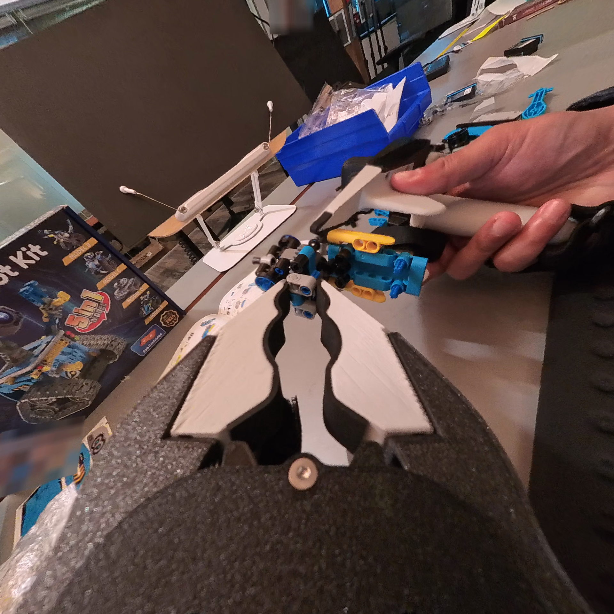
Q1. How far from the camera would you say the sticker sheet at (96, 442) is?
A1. 0.340 m

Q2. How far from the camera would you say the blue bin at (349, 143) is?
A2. 0.502 m

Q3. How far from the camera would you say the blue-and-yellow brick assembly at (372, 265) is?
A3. 0.148 m

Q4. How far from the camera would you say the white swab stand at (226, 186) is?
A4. 0.449 m

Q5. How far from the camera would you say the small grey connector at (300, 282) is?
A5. 0.129 m

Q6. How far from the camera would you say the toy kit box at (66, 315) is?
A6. 0.347 m

